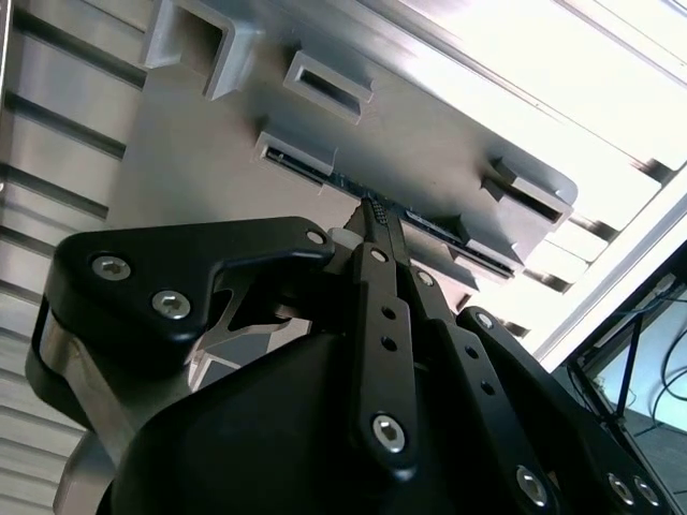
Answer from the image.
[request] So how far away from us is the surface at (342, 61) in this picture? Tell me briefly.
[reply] From the viewpoint of this photo, the surface at (342, 61) is 0.191 m away.
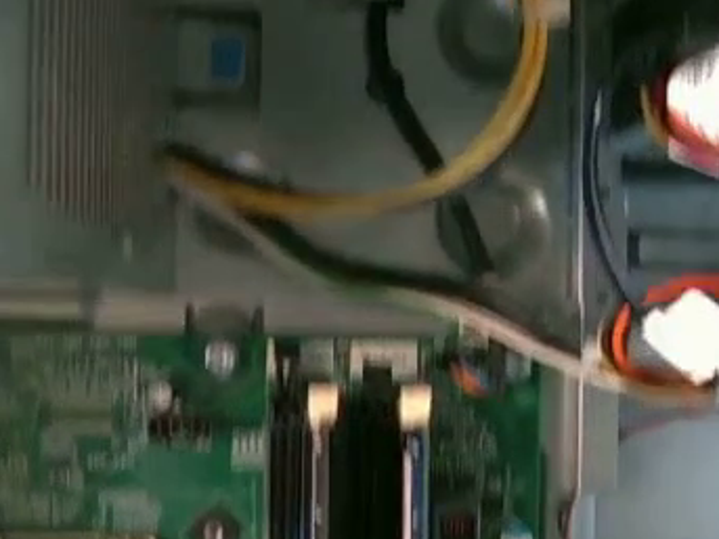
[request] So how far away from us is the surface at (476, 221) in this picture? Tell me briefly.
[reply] From the viewpoint of this photo, the surface at (476, 221) is 0.222 m away.
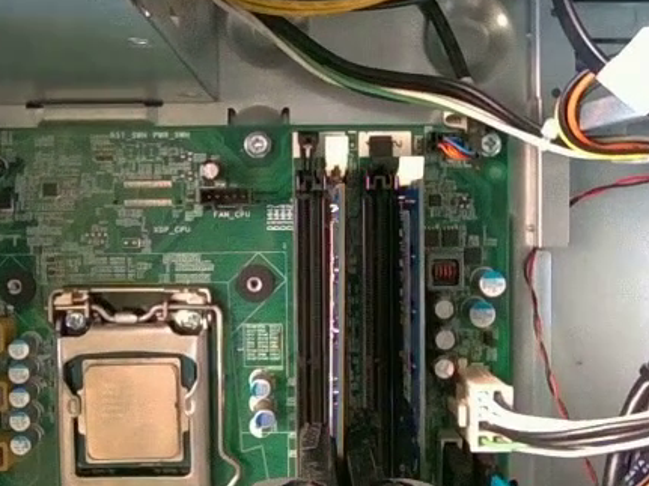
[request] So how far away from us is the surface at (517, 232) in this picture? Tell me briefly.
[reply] From the viewpoint of this photo, the surface at (517, 232) is 0.200 m away.
